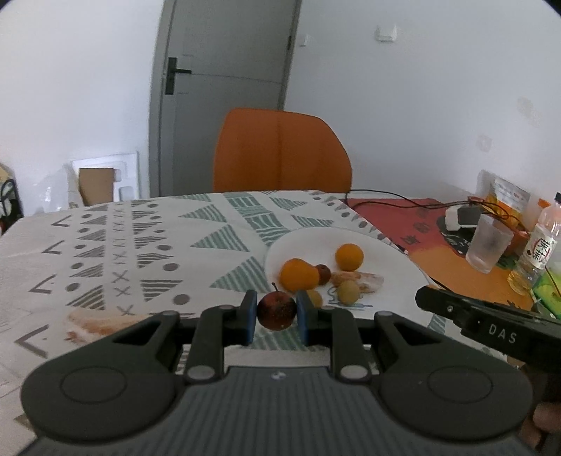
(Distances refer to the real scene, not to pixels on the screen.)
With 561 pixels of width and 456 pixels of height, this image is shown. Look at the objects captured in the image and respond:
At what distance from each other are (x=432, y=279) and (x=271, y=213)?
0.29 m

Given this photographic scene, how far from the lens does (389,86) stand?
2.932 ft

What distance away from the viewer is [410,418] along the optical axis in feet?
0.13

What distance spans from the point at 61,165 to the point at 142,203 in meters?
1.37

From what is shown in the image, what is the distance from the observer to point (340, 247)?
13.30 inches

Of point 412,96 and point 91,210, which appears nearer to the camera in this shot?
point 91,210

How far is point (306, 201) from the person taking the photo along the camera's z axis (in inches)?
21.27

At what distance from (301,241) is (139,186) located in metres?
1.51

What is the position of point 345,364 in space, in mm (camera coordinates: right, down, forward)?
(18, 35, 63)

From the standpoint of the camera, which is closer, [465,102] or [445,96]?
[465,102]

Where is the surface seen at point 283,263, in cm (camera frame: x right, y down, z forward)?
(0.5, 3.3, 29.6)

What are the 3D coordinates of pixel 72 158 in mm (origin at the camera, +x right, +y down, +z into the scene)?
(-1268, -469, 1179)

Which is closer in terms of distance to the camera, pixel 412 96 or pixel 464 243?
pixel 464 243

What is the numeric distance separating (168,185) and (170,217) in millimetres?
1324

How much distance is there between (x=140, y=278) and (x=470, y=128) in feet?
3.14

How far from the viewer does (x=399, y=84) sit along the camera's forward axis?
2.775 feet

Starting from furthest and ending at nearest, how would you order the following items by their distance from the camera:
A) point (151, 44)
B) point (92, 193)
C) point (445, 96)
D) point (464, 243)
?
point (92, 193)
point (151, 44)
point (445, 96)
point (464, 243)

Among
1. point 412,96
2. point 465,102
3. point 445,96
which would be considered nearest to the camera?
point 465,102

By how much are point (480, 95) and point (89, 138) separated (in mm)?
1903

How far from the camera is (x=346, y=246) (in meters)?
0.34

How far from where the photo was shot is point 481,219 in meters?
0.41

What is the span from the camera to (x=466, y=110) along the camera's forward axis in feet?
2.05

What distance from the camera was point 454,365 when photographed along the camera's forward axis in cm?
5.3
